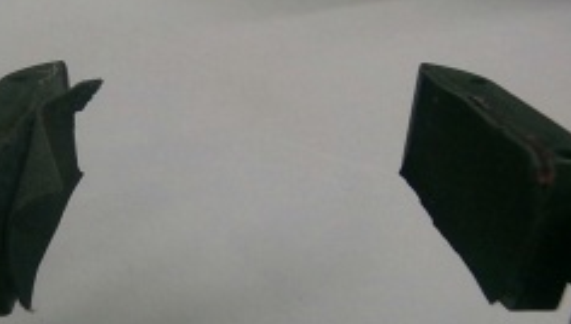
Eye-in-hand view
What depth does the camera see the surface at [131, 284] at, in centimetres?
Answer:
Roughly 15.2 centimetres from the viewpoint.
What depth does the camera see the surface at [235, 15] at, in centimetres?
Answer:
Roughly 26.2 centimetres from the viewpoint.
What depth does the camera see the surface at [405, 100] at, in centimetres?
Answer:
Roughly 24.6 centimetres from the viewpoint.
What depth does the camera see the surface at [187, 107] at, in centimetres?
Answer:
Roughly 20.8 centimetres from the viewpoint.
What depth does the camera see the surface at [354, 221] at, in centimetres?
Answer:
Roughly 18.9 centimetres from the viewpoint.
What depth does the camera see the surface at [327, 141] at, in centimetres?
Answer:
Roughly 21.4 centimetres from the viewpoint.
